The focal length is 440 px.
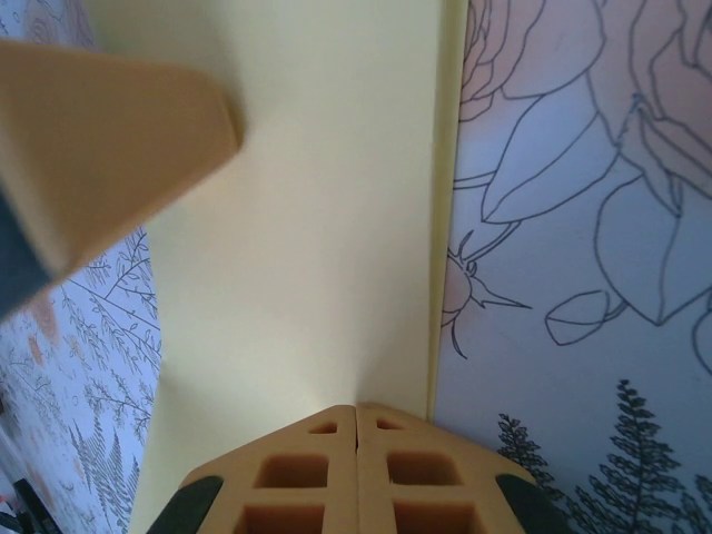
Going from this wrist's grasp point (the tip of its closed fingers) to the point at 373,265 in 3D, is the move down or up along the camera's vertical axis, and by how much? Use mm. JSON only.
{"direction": "up", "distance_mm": 34}

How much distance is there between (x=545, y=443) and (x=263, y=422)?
0.244 ft

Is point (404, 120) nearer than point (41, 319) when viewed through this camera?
Yes

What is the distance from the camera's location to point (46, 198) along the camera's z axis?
6.3 cm

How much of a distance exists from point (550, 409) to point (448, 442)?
0.70 inches

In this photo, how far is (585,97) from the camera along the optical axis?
0.167 ft

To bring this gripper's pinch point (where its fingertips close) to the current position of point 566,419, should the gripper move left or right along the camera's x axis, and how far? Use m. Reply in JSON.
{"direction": "right", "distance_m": 0.030}

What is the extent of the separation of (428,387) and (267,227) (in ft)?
0.15

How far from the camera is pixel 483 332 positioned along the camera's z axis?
6.9 cm

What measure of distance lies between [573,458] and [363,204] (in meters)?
0.05

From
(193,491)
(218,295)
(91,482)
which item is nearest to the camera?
(193,491)

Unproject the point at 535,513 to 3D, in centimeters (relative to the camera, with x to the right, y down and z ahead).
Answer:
(2.3, 3.2, 5.5)

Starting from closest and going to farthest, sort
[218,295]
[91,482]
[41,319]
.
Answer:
[218,295] < [41,319] < [91,482]

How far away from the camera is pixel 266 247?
0.10 m

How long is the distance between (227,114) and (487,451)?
76 millimetres

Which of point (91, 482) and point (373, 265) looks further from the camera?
point (91, 482)

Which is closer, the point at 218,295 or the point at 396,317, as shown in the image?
the point at 396,317

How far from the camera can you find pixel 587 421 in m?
0.06

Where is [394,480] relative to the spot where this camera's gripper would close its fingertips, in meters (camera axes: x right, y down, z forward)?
(0.006, 0.002, -0.020)

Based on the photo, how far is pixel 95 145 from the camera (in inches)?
2.63

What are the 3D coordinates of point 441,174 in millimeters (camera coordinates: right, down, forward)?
(12, -14, 65)

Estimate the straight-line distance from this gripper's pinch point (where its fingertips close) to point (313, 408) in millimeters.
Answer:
13

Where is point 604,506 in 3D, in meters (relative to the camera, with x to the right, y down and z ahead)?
(0.037, 0.036, 0.064)

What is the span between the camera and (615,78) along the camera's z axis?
0.05m

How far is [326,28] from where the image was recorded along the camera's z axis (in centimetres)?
7.0

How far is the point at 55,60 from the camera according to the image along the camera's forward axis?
62 mm

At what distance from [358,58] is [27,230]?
0.06m
